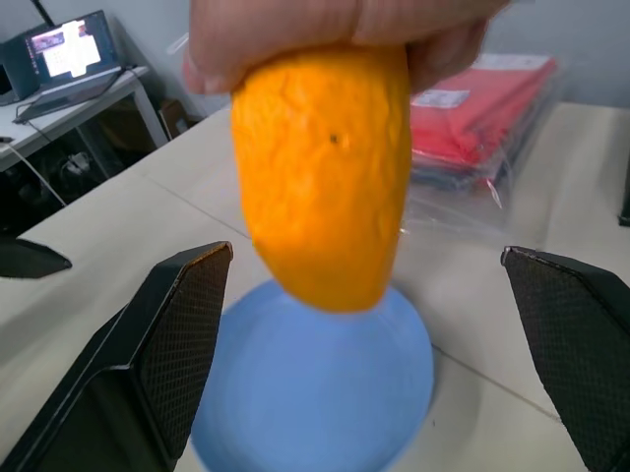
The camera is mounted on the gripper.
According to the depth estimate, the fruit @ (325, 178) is 93 mm from the camera.
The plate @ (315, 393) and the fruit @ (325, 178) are 248 mm apart.
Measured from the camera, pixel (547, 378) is 83 mm away.
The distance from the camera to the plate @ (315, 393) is 300 mm.
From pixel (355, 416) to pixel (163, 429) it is 241 mm.
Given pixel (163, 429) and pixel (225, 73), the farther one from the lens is pixel (225, 73).
